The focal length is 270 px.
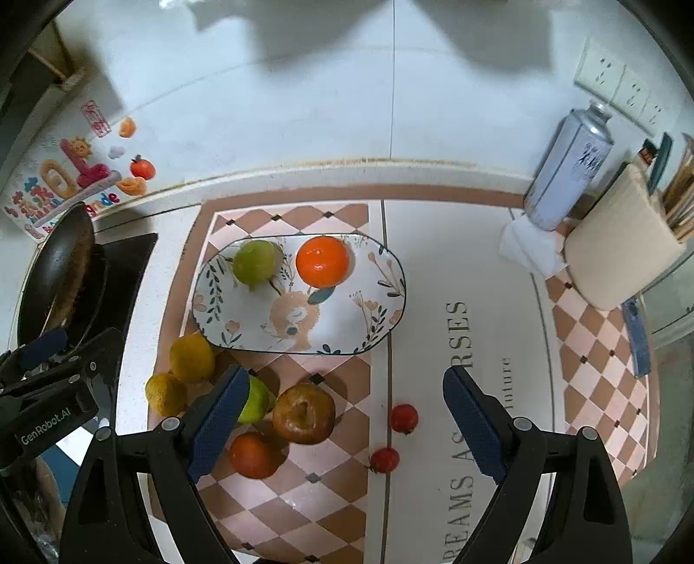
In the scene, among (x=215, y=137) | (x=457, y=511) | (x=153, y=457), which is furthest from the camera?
(x=215, y=137)

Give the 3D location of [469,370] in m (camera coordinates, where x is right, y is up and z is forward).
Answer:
(0.148, -0.090, 0.285)

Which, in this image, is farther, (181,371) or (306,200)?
(306,200)

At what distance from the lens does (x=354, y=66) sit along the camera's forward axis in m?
0.236

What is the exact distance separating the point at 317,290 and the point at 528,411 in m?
0.315

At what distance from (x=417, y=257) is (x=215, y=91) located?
14.36 inches

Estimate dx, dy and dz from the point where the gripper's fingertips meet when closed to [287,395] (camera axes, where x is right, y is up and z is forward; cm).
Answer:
(-5.7, -6.2, 11.4)

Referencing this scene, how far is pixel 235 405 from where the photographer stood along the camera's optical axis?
0.093 m

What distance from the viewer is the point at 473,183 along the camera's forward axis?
39.0 cm

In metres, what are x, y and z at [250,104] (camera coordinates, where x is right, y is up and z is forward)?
(-0.129, 0.258, 0.281)

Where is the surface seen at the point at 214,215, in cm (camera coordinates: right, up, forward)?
(-23.1, 14.0, 42.0)

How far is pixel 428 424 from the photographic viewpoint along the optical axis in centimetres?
26.5

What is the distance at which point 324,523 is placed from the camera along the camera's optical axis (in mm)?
222

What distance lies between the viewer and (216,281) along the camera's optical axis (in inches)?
13.63

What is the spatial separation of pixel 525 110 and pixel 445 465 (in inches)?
18.87

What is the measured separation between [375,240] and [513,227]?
0.757ft

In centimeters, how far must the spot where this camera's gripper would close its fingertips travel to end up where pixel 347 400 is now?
17.6

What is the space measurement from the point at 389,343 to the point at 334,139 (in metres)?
0.295

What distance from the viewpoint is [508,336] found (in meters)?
0.296

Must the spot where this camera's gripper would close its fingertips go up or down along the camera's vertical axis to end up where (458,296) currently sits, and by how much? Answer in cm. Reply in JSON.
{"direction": "up", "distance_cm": 3.4}

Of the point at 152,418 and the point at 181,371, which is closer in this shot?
the point at 181,371

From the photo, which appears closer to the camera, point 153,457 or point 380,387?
point 153,457

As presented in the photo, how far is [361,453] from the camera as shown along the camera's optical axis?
258mm

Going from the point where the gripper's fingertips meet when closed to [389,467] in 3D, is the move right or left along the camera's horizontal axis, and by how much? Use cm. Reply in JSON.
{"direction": "right", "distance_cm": 4.4}

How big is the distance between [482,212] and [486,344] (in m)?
0.216

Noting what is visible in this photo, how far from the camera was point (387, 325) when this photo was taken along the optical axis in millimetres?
293

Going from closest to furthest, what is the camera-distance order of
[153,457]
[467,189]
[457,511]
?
[153,457]
[457,511]
[467,189]
